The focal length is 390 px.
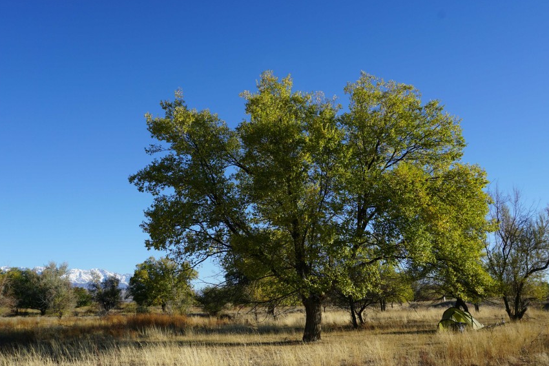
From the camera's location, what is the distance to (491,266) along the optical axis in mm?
24724

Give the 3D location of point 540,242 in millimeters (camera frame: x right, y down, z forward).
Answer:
(16140, 3588, 24352)

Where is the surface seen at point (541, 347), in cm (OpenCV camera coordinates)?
(815, 503, 1233)

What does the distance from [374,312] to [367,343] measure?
24.3 meters

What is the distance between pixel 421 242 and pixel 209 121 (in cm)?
1083

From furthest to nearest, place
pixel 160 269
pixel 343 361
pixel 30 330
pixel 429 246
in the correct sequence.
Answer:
pixel 30 330, pixel 160 269, pixel 429 246, pixel 343 361

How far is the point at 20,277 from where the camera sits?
61688 mm

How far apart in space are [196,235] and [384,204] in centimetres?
824

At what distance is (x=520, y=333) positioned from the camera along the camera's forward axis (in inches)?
547

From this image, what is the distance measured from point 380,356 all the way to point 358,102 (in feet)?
38.0

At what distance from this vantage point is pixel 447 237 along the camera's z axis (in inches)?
639

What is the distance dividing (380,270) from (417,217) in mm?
2754

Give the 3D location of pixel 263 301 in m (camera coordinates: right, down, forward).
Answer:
(-0.54, 5.84, 19.37)

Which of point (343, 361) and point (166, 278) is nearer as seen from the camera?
point (343, 361)

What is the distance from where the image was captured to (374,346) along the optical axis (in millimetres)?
14642

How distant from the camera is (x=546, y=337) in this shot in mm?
13743

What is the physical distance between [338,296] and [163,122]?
616 inches

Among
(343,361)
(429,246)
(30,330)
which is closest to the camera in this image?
(343,361)

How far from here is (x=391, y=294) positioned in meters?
24.2

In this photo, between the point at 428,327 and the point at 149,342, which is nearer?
the point at 149,342

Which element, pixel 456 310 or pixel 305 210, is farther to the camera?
pixel 456 310

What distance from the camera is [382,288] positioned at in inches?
968

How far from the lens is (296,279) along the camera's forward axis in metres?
15.2
